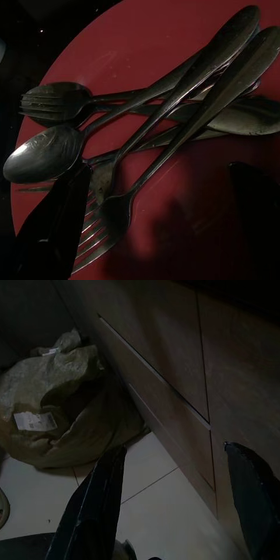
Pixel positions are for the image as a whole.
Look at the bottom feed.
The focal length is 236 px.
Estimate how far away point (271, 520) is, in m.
0.069
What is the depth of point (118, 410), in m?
0.956
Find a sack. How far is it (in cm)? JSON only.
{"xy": [52, 409], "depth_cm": 76.1}
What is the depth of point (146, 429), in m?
1.051
